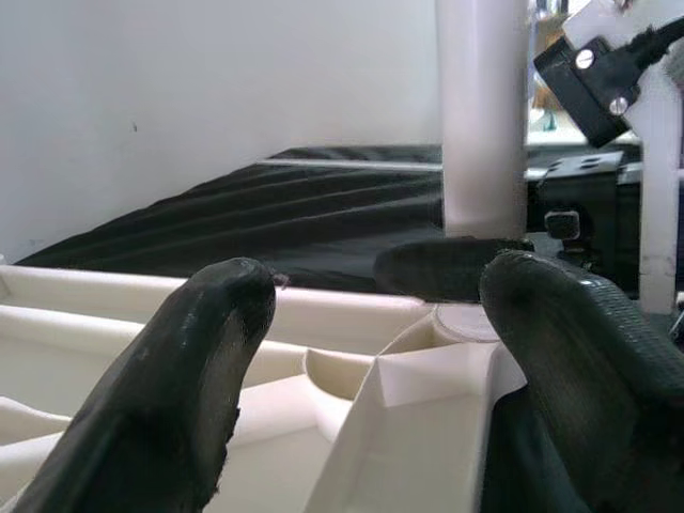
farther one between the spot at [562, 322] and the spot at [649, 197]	the spot at [649, 197]
